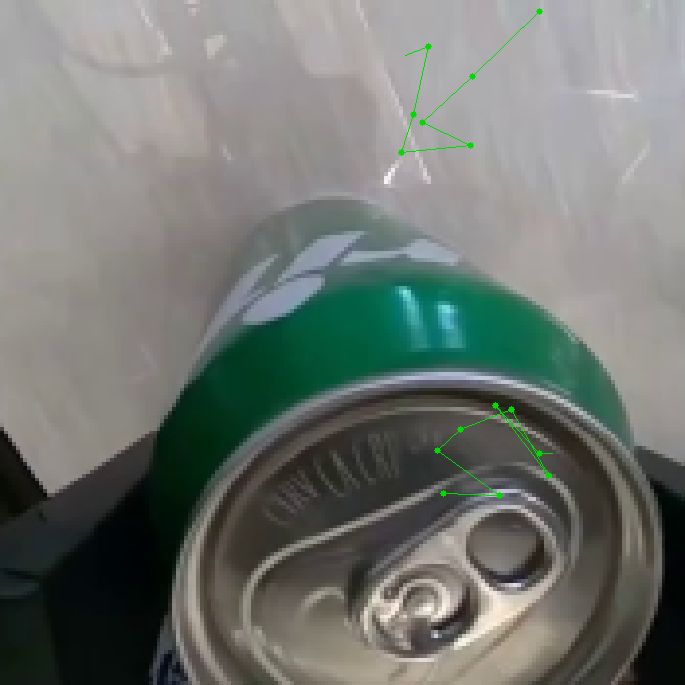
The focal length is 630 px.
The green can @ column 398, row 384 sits 0.05 m from the gripper's fingertips.
